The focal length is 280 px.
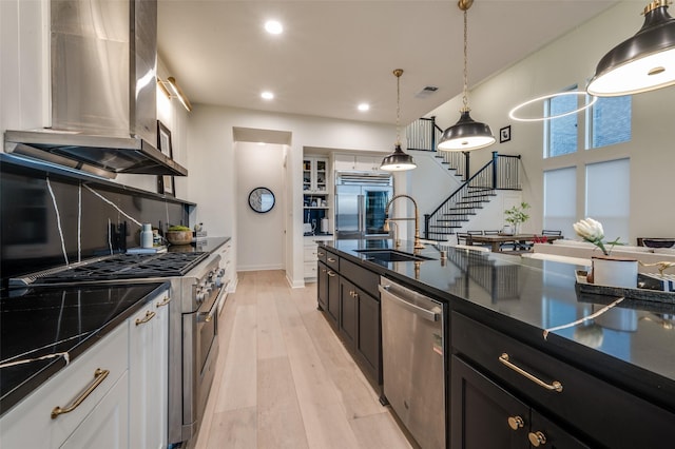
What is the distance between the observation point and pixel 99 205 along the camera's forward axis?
1.86 meters

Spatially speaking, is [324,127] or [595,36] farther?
[595,36]

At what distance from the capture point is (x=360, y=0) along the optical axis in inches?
94.3

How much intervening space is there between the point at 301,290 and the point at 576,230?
3.97 meters

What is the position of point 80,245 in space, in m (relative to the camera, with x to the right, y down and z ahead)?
(-1.54, 0.12, 1.67)

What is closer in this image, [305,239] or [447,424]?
[447,424]

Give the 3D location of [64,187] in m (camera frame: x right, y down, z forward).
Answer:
(-1.51, -0.21, 1.54)

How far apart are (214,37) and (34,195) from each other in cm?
236

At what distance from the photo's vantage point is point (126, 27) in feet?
5.18

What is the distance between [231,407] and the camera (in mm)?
1787

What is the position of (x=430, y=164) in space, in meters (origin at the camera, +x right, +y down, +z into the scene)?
(2.83, -1.81, 8.39)

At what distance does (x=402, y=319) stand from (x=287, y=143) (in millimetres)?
4656

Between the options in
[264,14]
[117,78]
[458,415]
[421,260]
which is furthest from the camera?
[264,14]

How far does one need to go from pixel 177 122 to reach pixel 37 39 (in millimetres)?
2528

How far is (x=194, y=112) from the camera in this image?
4324mm

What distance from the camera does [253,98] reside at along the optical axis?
166 inches

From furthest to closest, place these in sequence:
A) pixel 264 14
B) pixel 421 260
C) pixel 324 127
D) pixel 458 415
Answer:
pixel 324 127 → pixel 264 14 → pixel 421 260 → pixel 458 415

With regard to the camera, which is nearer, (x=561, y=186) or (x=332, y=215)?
(x=332, y=215)

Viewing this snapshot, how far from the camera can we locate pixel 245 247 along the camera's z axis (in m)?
6.27

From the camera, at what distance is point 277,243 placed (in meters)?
6.52

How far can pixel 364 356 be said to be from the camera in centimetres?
202

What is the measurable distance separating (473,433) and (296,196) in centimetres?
420

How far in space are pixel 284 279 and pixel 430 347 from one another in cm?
446
